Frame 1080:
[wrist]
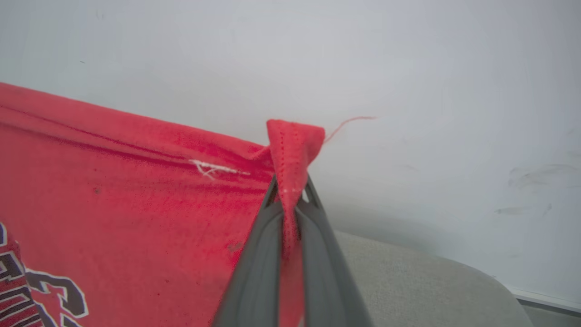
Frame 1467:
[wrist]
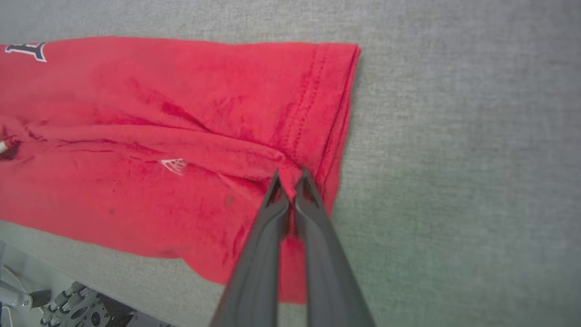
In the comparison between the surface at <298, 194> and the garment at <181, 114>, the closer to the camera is the surface at <298, 194>.
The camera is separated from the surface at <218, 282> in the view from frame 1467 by 4.9 inches.
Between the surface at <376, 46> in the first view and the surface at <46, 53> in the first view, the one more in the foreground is the surface at <376, 46> in the first view.
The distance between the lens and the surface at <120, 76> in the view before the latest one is 16.1 inches.
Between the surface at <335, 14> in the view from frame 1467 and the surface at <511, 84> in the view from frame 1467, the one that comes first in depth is the surface at <511, 84> in the view from frame 1467.
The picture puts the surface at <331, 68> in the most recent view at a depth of 4.1 inches.
